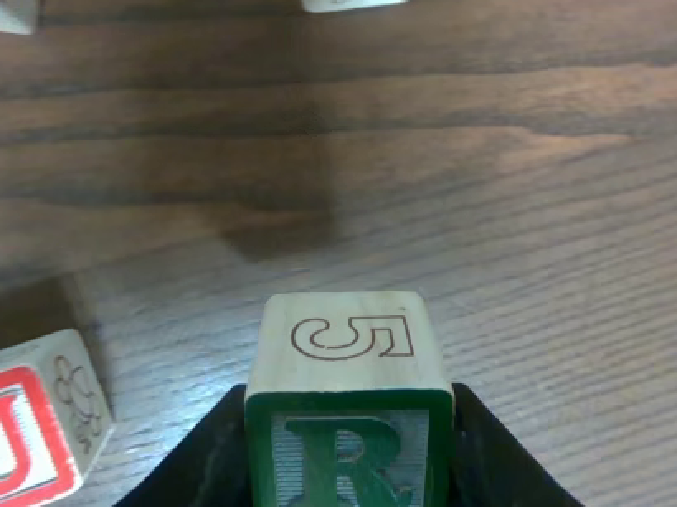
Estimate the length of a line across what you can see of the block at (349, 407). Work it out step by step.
Actual span ≈ 2.9 cm
Edge pixels: (246, 407), (453, 407)
Span in pixels = 453 - 246 = 207 px
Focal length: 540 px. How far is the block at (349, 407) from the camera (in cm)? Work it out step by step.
Depth = focal length * actual span / span in pixels = 540 * 2.9 / 207 = 7.6 cm
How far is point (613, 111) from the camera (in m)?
0.163
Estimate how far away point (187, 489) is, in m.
0.062
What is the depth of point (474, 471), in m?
0.070
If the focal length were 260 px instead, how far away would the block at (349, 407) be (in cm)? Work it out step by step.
Depth = focal length * actual span / span in pixels = 260 * 2.9 / 207 = 3.6 cm
